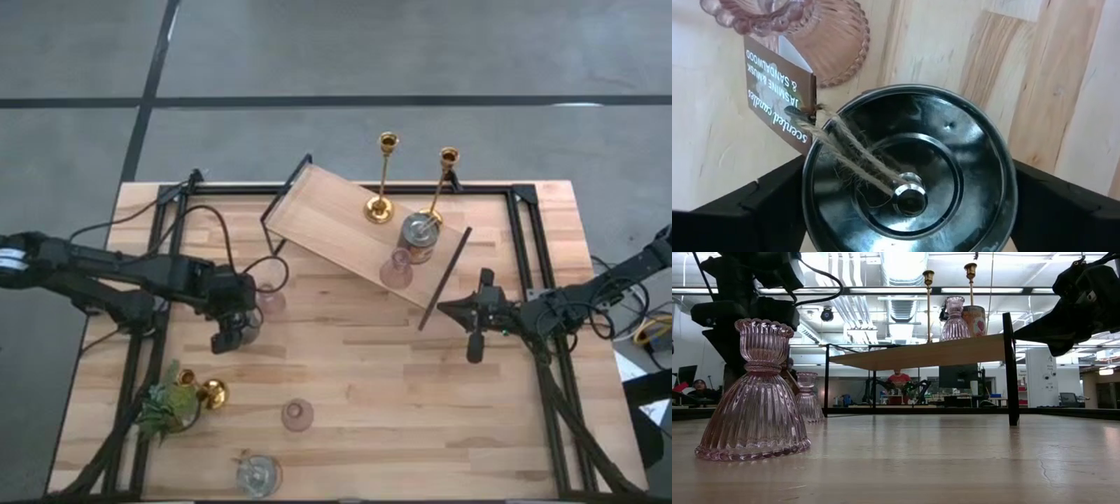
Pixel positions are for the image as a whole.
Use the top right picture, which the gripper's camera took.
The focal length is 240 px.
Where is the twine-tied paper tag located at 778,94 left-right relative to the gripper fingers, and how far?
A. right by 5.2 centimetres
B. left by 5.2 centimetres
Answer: B.
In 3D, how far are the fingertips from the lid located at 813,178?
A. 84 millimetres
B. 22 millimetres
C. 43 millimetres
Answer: C.
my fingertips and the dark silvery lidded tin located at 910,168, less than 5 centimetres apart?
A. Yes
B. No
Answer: A.
